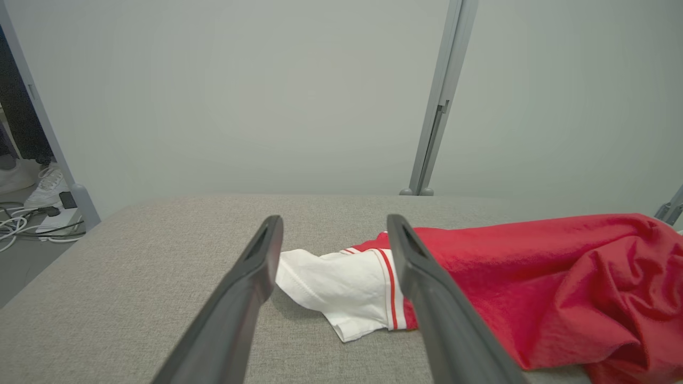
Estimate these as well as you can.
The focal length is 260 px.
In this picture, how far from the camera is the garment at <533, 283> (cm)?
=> Measured from the camera, the garment at <533, 283> is 24.6 cm away.
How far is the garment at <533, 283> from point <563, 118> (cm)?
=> In the real scene, the garment at <533, 283> and point <563, 118> are separated by 74.8 cm, point to point.
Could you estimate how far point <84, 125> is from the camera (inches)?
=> Looking through the camera, point <84, 125> is about 25.0 in away.
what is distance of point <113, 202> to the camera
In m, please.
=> Point <113, 202> is at a depth of 0.748 m.
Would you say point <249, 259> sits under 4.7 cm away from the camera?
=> No
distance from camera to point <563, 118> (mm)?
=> Along the camera's viewing axis, point <563, 118> is 735 mm out.
